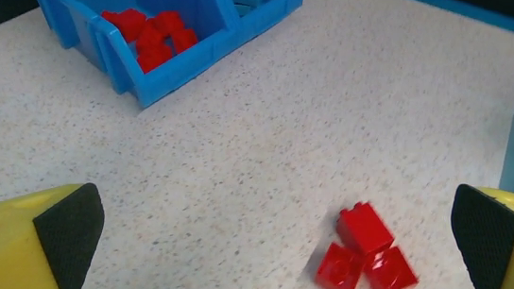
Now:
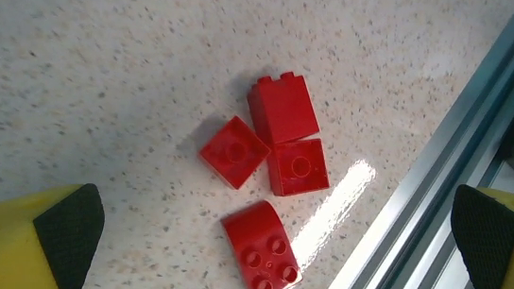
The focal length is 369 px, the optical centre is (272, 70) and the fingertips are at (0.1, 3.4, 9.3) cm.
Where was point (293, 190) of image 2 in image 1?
out of view
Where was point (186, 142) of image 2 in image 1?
[303, 274]
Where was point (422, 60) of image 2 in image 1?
[456, 173]
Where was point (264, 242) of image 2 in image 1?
out of view
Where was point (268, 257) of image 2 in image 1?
out of view
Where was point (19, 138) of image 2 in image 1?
out of view
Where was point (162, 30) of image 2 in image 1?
[265, 199]
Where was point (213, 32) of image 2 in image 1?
[298, 192]
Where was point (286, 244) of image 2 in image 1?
out of view
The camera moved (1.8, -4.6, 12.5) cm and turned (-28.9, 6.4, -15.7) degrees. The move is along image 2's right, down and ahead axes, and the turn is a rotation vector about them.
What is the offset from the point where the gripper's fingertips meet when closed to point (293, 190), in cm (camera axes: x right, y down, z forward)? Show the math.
Match in image 1: out of view, so can't triangulate
Depth ≈ 22.2 cm
Right of the camera = (x - centre x) * depth / focal length = (293 - 272) * 22.2 / 369 = 1.3 cm
Down from the camera = (y - centre y) * depth / focal length = (190 - 70) * 22.2 / 369 = 7.2 cm
Offset = (right, down, depth) - fingertips = (1.3, 7.2, 22.2) - (0.1, 3.4, 9.3) = (1.2, 3.8, 12.9) cm
Between the fingers? no
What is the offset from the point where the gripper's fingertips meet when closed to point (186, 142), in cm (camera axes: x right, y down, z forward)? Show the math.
Match in image 1: (303, 274)
Lens distortion: small
Without the rotation = (303, 274) rotated by (28.9, -6.4, 15.7) degrees = (234, 68)
Parallax in y = 68 - 142 = -74 px
Pixels from centre = 68 - 70 = -2 px
Depth = (focal length * move down - pixels from centre * move ahead) / parallax = (369 * (-4.6) - (-2) * 12.5) / (-74) = (-1697.4 - (-25)) / (-74) = -1672.4 / (-74) = 22.6 cm
Right of the camera = (x - centre x) * depth / focal length = (186 - 272) * 22.6 / 369 = -5.3 cm
Down from the camera = (y - centre y) * depth / focal length = (142 - 70) * 22.6 / 369 = 4.4 cm
Offset = (right, down, depth) - fingertips = (-5.3, 4.4, 22.6) - (0.1, 3.4, 9.3) = (-5.4, 1.0, 13.3) cm
Between the fingers? no
